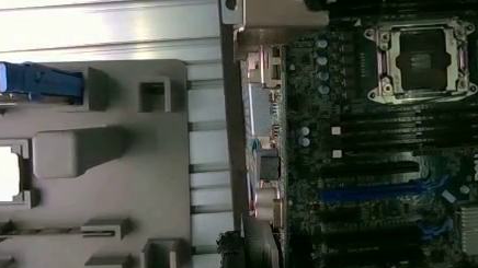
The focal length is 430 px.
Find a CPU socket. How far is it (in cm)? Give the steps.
Pixel: (421, 55)
Opposite edges: (377, 64), (467, 58)
Apparent span = sqrt((467 - 377)**2 + (64 - 58)**2) = 90 px
True span ~ 8.3 cm
Depth = focal length * true span / apparent span = 430 * 8.3 / 90 = 39.7 cm
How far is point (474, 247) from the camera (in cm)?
39.5
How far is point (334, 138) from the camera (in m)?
0.388
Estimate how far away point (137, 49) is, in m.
0.408
